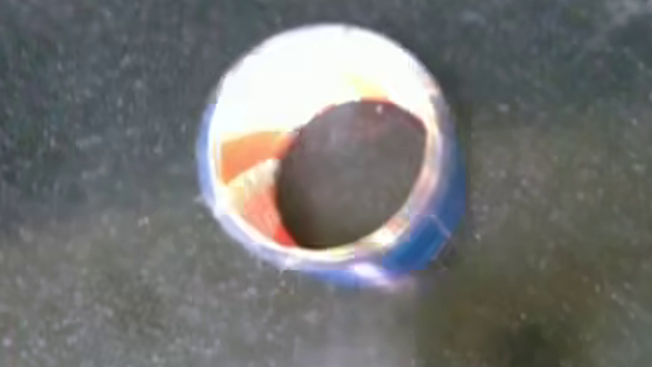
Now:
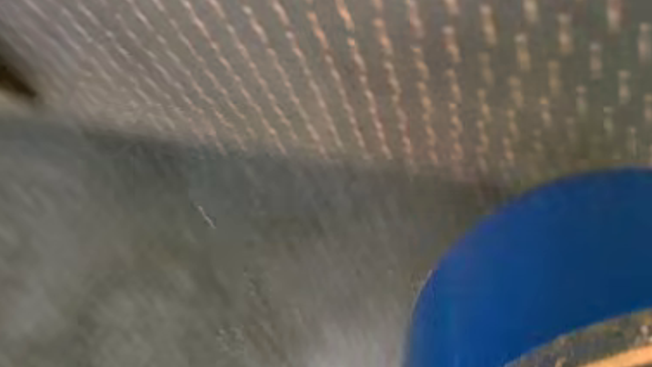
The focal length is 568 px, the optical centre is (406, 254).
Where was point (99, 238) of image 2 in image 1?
out of view
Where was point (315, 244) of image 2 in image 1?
[53, 62]
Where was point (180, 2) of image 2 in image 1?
out of view
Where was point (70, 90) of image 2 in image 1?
out of view
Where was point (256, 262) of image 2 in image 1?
[1, 104]
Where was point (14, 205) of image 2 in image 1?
out of view
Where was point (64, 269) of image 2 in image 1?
out of view
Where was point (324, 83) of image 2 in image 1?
out of view
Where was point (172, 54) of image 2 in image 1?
out of view
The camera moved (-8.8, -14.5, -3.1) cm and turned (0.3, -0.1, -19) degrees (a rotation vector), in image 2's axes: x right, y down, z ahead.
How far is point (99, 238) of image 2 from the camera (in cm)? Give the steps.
In image 1: out of view, so can't triangulate
Depth by eye ≈ 34.2 cm
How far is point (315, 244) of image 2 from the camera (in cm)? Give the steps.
In image 1: (53, 62)
Lens distortion: small
Corrected for the turn = (53, 62) rotated by (-0.3, 0.1, 19) degrees = (136, -38)
Parallax in y = -38 - 244 = -282 px
Pixels from centre = -38 - 254 = -292 px
Depth = (focal length × move down - pixels from centre × move ahead) / parallax = (568 × (-14.5) - (-292) × (-3.1)) / (-282) = (-8236 - 905.2) / (-282) = -9141.2 / (-282) = 32.4 cm
